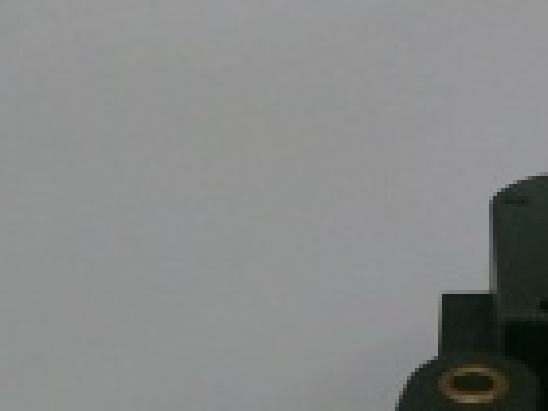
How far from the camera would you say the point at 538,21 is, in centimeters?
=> Roughly 32 cm.
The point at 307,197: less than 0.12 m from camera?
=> No
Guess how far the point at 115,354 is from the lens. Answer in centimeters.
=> Somewhere near 23 cm.
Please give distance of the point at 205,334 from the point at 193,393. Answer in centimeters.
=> I'd say 2 cm.
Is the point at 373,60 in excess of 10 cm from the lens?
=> Yes
